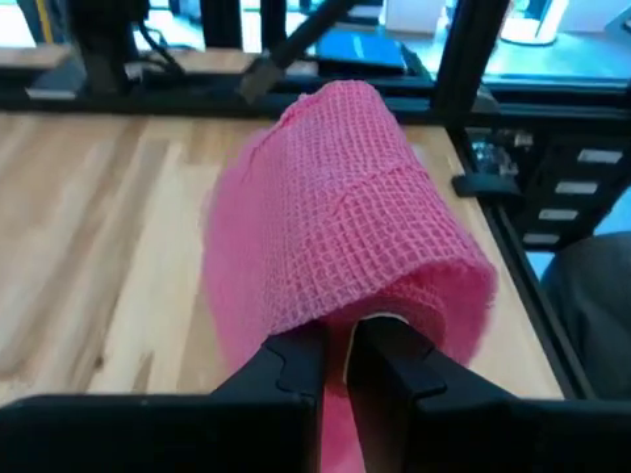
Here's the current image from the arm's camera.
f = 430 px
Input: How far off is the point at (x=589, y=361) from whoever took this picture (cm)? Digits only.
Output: 48.1
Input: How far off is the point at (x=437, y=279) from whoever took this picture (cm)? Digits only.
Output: 9.7
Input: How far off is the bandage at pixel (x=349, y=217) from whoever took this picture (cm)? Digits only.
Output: 10.3
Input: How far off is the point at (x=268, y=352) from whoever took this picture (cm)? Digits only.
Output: 7.1
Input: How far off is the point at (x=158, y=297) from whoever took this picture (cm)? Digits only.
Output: 28.8
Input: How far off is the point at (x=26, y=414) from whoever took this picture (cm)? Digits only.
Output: 3.3
